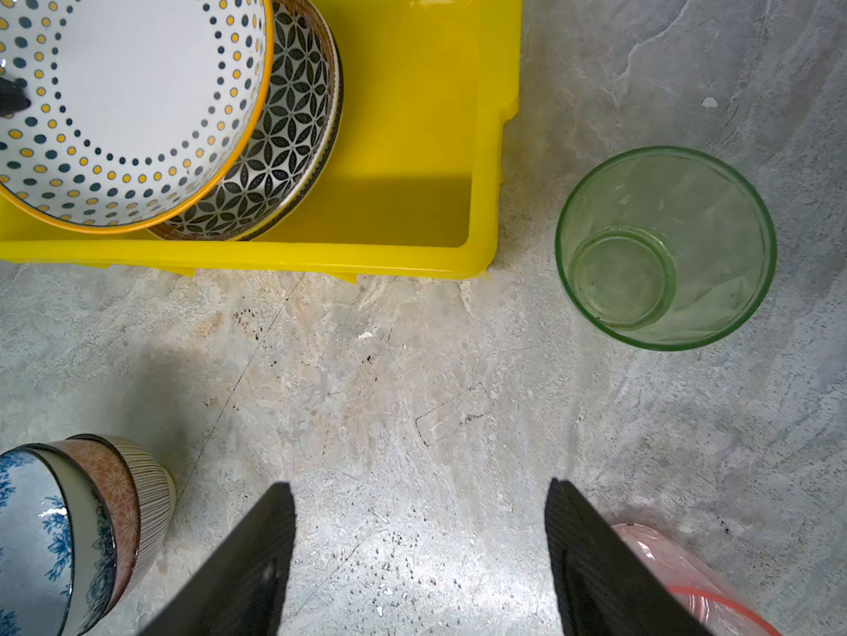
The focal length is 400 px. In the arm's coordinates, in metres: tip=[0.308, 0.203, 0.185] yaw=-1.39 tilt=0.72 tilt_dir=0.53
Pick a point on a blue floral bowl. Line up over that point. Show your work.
Blue floral bowl: pixel (35, 546)
Where the gripper would land: (491, 414)
Offset right in the picture ≈ -0.315 m
Offset up in the picture ≈ -0.086 m
Picture right, in the arm's axes = (cos(yaw), sin(yaw)) = (cos(-1.39), sin(-1.39)) = (0.180, -0.984)
Picture up, in the arm's axes = (-sin(yaw), cos(yaw)) = (0.984, 0.180)
Move = offset right × picture right + offset up × picture up = -0.315 × (0.180, -0.984) + (-0.086) × (0.984, 0.180) = (-0.141, 0.294) m
Goal = tip + move = (0.308, 0.203) + (-0.141, 0.294) = (0.167, 0.497) m
Distance to move = √((-0.141)² + 0.294²) = 0.326 m
Already lined up (within 0.02 m)? 0.326 ≥ 0.02, so no
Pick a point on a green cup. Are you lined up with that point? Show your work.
Green cup: pixel (663, 231)
Where the gripper would land: (491, 414)
Offset right in the picture ≈ 0.107 m
Offset up in the picture ≈ 0.103 m
Picture right, in the arm's axes = (cos(yaw), sin(yaw)) = (cos(-1.39), sin(-1.39)) = (0.180, -0.984)
Picture up, in the arm's axes = (-sin(yaw), cos(yaw)) = (0.984, 0.180)
Move = offset right × picture right + offset up × picture up = 0.107 × (0.180, -0.984) + 0.103 × (0.984, 0.180) = (0.121, -0.087) m
Goal = tip + move = (0.308, 0.203) + (0.121, -0.087) = (0.429, 0.116) m
Distance to move = √(0.121² + (-0.087)²) = 0.149 m
Lined up (within 0.02 m)? 0.149 ≥ 0.02, so no
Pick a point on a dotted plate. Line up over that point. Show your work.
Dotted plate: pixel (125, 20)
Where the gripper would land: (491, 414)
Offset right in the picture ≈ -0.218 m
Offset up in the picture ≈ 0.237 m
Picture right, in the arm's axes = (cos(yaw), sin(yaw)) = (cos(-1.39), sin(-1.39)) = (0.180, -0.984)
Picture up, in the arm's axes = (-sin(yaw), cos(yaw)) = (0.984, 0.180)
Move = offset right × picture right + offset up × picture up = -0.218 × (0.180, -0.984) + 0.237 × (0.984, 0.180) = (0.194, 0.257) m
Goal = tip + move = (0.308, 0.203) + (0.194, 0.257) = (0.502, 0.460) m
Distance to move = √(0.194² + 0.257²) = 0.322 m
Already lined up (within 0.02 m)? 0.322 ≥ 0.02, so no
